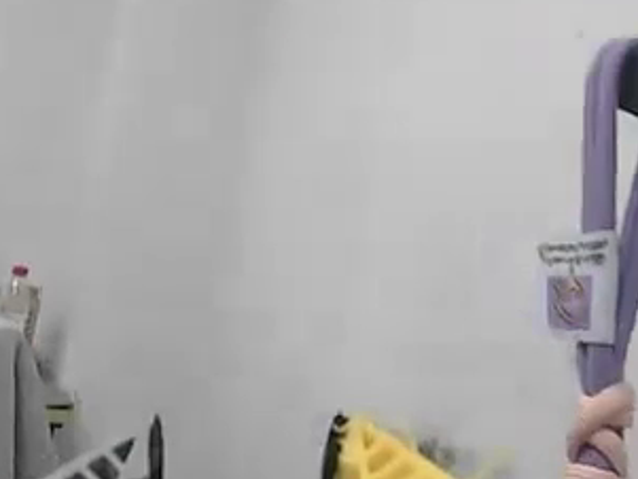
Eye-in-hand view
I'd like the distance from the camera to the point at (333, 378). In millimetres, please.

Roughly 1513 millimetres.

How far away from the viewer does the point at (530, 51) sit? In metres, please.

Roughly 1.218 metres.

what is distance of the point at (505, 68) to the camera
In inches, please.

Roughly 49.4 inches.

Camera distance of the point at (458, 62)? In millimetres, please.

Roughly 1341 millimetres.

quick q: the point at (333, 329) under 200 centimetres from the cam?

Yep.

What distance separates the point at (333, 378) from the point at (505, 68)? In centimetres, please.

Roughly 54.7 centimetres.

